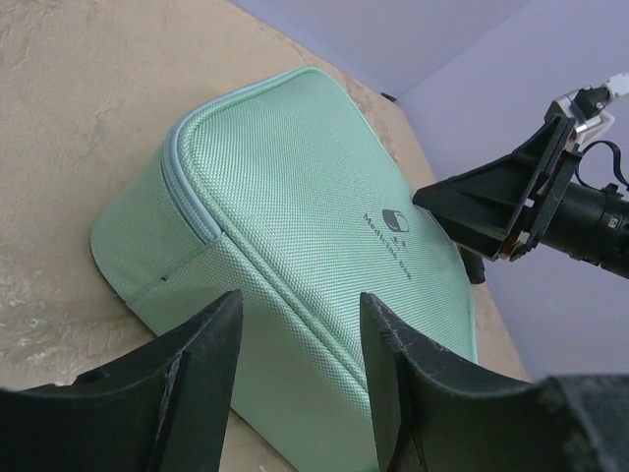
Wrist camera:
- nearer the camera? point 288,279 or point 441,302
Answer in a sentence.
- For point 288,279 versus point 441,302, closer to the camera is point 288,279.
- Which of these two is further from the camera: point 258,401, point 193,365? Answer in a sentence.
- Comparing point 258,401 with point 193,365, the object at greater depth is point 258,401.
- camera to point 504,267 distance pls
Answer in cm. Answer in a sentence.
- The depth of point 504,267 is 73.3 centimetres.
- Would you say point 255,253 or point 535,268 is farther from the camera? Answer in a sentence.
- Measured from the camera, the farther of point 255,253 and point 535,268 is point 535,268.
- Distance, point 258,401 to point 535,268? Answer in cm. Answer in a sentence.
- The straight-line distance between point 258,401 and point 535,268 is 66.0 centimetres.
